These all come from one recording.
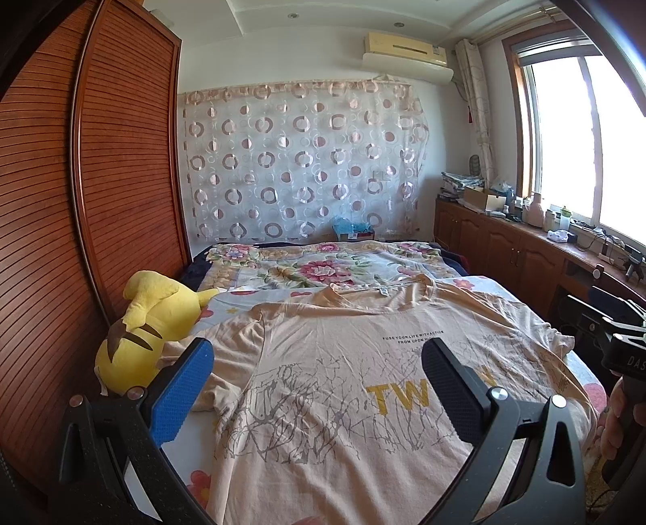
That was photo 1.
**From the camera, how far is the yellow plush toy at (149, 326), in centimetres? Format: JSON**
{"answer_cm": 49.4}

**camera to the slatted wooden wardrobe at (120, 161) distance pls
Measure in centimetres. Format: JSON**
{"answer_cm": 64.1}

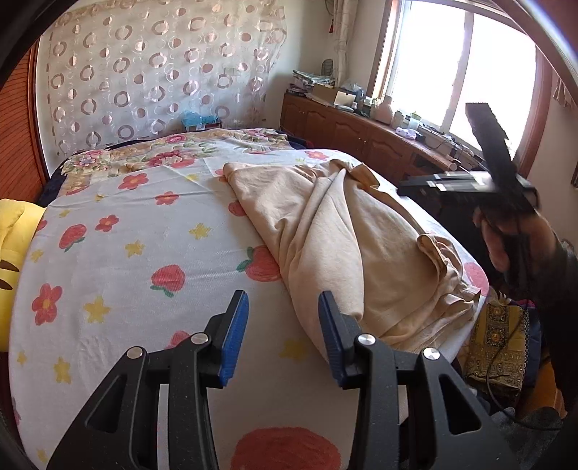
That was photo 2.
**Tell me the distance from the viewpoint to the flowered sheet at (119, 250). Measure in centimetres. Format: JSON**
{"answer_cm": 19.3}

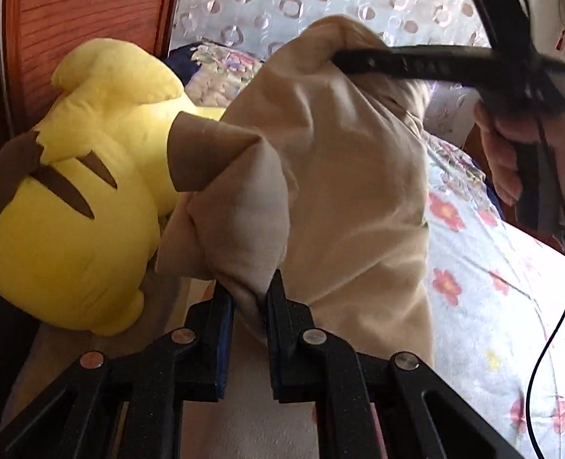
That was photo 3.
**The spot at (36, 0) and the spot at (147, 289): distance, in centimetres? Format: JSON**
{"answer_cm": 53.0}

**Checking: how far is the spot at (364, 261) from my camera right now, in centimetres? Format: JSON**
{"answer_cm": 13.8}

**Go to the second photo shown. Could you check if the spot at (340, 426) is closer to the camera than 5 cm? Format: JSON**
{"answer": false}

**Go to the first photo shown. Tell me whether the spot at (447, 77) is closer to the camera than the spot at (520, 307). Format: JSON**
{"answer": false}

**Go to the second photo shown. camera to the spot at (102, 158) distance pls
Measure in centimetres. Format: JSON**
{"answer_cm": 83.5}

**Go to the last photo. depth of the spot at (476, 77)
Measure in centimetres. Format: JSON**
{"answer_cm": 10.9}

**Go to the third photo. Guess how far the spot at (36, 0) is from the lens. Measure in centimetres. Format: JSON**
{"answer_cm": 25.5}

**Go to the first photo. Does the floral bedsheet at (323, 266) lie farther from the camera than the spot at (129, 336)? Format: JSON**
{"answer": true}

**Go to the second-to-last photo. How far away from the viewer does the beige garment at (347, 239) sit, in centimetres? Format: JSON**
{"answer_cm": 19.8}

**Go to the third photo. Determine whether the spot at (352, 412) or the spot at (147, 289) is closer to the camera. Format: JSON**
{"answer": "spot at (352, 412)"}

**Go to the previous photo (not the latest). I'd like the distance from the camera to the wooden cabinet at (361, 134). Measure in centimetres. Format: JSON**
{"answer_cm": 135.9}

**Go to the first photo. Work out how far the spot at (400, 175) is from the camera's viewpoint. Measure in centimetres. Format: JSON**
{"answer_cm": 200.1}

